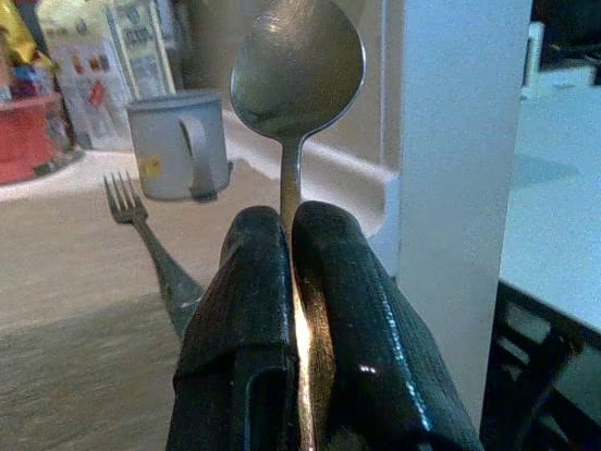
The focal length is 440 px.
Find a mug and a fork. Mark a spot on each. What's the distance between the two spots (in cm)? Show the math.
Mug: at (179, 126), depth ≈ 33.2 cm
Fork: at (181, 293), depth ≈ 23.3 cm
Difference in the image plane ≈ 10.3 cm
Depth difference = 33.2 - 23.3 = 9.9 cm
Straight-line distance = √(difference in the image plane² + depth difference²) = √(10.3² + 9.9²) = 14.3 cm
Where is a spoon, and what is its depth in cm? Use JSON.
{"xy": [297, 75], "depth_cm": 12.7}
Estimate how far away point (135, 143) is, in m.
0.351
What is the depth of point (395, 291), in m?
0.068
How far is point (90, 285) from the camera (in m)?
0.241
